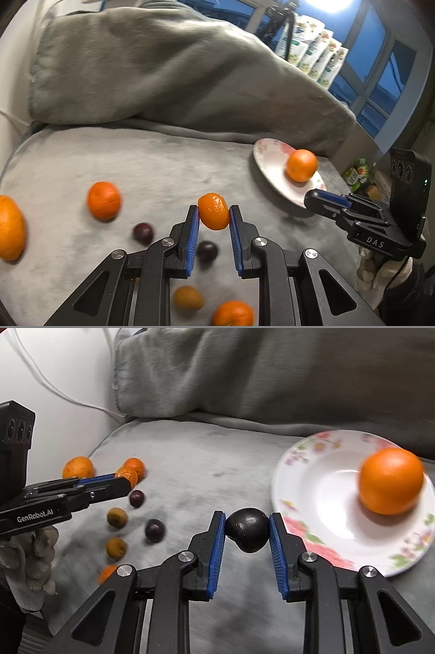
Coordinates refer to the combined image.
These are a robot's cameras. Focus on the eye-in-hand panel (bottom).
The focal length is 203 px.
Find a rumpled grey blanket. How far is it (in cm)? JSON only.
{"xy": [292, 357], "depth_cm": 21.3}
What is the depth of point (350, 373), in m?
0.195
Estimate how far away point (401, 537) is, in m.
0.137
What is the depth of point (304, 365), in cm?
21.1
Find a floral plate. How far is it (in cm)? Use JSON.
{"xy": [296, 469], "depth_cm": 21.1}
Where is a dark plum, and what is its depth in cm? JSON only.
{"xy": [247, 529], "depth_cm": 11.1}
